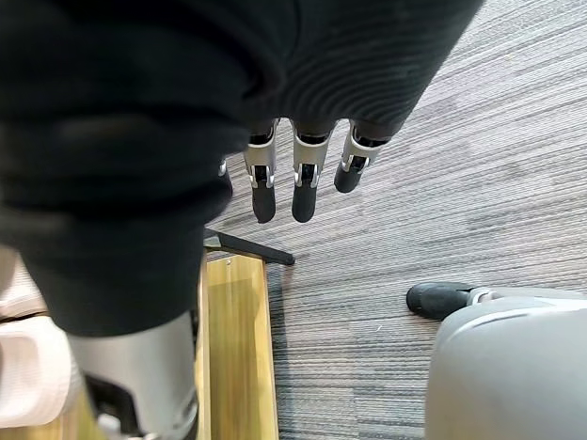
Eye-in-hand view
Q1. Camera distance of point (314, 163)?
A1. 135 millimetres

Q2. Distance of point (443, 194) from camera < 400 millimetres? Return a boolean.
A2. false

Q3. What's nearer the camera in this picture, point (444, 227) or point (294, 251)?
A3. point (444, 227)

Q4. Say the depth of point (11, 345).
A4. 262 millimetres

